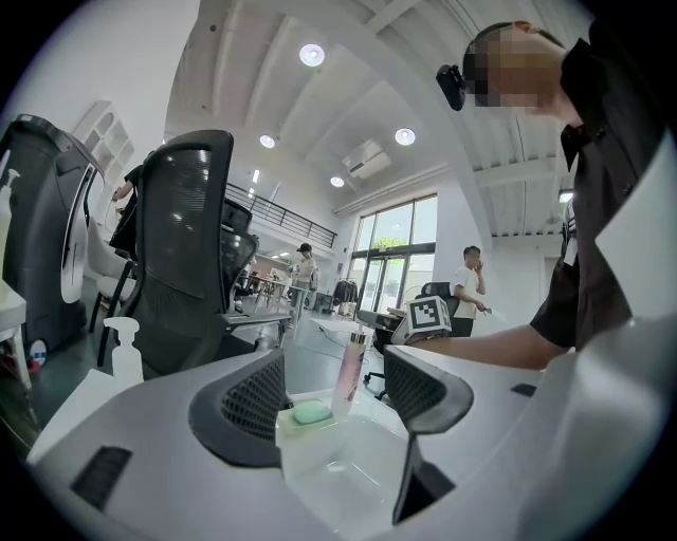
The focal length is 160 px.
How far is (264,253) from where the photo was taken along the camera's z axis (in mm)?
6287

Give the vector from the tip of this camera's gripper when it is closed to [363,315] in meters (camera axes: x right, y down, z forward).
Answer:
(0.059, 0.048, 0.240)

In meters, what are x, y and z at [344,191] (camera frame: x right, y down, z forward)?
(0.451, -3.387, 6.407)

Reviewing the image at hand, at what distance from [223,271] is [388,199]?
216.88 inches

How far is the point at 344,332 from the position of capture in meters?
3.58

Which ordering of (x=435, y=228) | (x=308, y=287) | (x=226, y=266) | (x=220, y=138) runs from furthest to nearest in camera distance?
(x=435, y=228), (x=308, y=287), (x=226, y=266), (x=220, y=138)

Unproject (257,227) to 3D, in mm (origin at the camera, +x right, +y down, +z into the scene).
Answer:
(-2736, -1548, 5319)

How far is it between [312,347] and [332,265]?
15.253 ft

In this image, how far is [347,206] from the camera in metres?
6.23

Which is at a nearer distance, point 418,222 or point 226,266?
point 226,266

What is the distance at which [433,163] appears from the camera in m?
3.53

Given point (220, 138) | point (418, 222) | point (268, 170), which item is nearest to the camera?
point (220, 138)

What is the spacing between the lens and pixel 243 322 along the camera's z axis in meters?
0.30

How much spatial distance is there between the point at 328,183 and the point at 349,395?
23.137 ft

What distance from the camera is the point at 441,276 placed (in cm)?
319.3

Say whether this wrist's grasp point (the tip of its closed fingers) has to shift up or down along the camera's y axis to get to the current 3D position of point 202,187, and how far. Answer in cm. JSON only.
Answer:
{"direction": "up", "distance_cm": 19.9}

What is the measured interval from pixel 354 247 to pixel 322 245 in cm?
135.6

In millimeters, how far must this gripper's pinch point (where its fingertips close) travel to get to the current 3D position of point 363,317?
251

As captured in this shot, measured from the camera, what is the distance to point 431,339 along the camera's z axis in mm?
270

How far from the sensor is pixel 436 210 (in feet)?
12.86

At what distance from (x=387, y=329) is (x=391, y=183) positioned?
559.4 cm

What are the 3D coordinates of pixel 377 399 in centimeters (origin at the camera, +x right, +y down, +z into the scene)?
(12.8, 38.3, 38.6)

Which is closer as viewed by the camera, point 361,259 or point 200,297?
point 200,297

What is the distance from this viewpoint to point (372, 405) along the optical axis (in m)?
0.36

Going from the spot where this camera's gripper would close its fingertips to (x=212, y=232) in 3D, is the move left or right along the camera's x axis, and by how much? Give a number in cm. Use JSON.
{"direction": "left", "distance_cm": 21.9}

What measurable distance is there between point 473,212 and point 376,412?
8.685 ft

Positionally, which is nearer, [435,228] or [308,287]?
[308,287]
